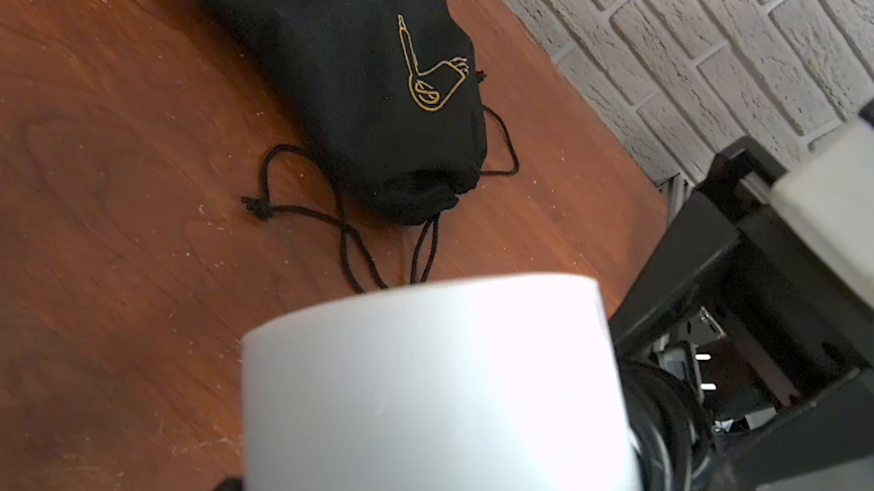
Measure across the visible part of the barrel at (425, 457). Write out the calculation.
Real size ≈ 5.6 cm
Edges: (246, 489), (629, 421)
Size in the image = sqrt((629 - 246)^2 + (489 - 421)^2) = 389 px
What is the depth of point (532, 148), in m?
0.525
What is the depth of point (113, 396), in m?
0.220
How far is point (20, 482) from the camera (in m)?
0.191
